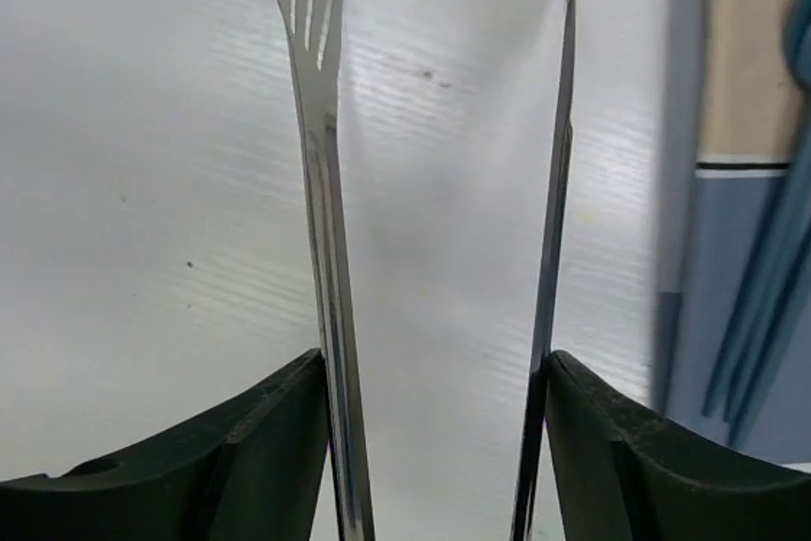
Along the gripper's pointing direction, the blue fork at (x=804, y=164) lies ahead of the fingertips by 8.8 centimeters.
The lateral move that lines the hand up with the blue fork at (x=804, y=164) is 13.4 centimeters to the right.
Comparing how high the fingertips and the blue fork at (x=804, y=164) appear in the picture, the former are lower.
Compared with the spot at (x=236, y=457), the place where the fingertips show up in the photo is higher.
